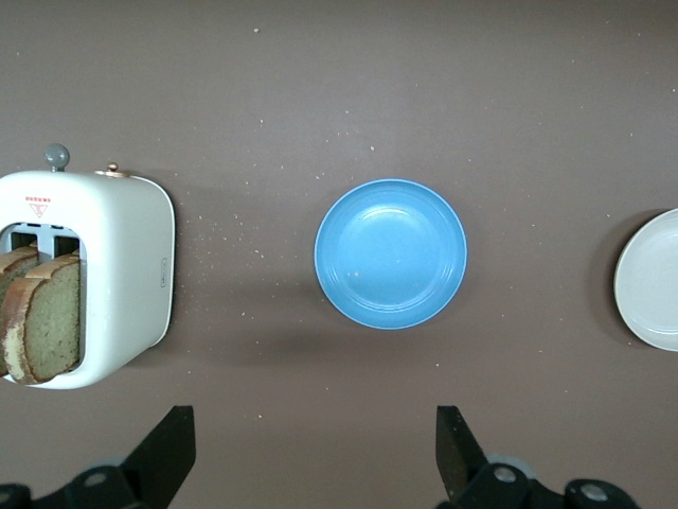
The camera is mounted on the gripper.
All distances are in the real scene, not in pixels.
Judging from the image, how far is the point at (652,120) from the point at (599,85)?
Looks like 0.09 metres.
Work out how far the point at (413,249) is from the point at (246,244).
About 0.23 metres.
Please report the distance between the lens and the point at (413,249).
0.55 metres or so.
How far do you reckon the point at (171,18) is from the point at (636,253)?
They're about 0.68 metres apart.
In this picture, how far from the camera is the point at (246,244)?
0.56 metres, roughly.
